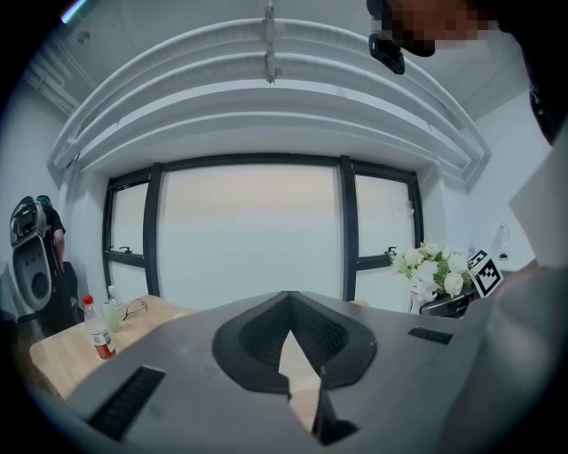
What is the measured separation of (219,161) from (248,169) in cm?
24.8

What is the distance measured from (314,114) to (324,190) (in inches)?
22.15

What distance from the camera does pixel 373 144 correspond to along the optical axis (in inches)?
30.93

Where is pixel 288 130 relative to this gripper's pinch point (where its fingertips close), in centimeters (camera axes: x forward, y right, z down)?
(61.0, 0.7, -64.6)

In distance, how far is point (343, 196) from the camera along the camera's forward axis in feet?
3.274

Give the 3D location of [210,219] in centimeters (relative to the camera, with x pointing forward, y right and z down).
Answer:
(94.7, -57.7, -5.9)

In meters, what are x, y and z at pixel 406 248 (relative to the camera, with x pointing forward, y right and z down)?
(1.076, 1.212, 0.218)

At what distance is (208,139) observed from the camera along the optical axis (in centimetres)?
72.5

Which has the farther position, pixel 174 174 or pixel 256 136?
pixel 174 174

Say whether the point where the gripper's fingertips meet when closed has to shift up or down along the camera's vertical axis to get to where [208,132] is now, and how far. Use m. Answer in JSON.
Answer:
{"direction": "up", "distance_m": 0.640}

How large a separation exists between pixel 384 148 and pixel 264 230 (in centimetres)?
110.7

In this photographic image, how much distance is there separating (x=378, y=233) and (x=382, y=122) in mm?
926

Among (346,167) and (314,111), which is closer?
(314,111)

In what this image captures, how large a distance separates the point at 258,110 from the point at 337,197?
866 mm

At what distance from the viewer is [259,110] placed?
27.82 inches

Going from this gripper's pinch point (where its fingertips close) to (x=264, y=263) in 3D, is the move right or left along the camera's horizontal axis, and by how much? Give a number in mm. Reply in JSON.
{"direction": "left", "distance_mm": 165}

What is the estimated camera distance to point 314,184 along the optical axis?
103.8 centimetres

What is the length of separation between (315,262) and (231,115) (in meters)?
1.185

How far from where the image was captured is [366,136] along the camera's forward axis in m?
0.727

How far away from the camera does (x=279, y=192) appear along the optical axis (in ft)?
3.305

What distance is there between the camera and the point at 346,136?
0.738 m

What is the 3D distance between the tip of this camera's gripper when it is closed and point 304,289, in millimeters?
968

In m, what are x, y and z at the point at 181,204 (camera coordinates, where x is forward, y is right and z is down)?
(0.934, -0.862, -0.188)

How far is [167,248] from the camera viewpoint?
0.896m
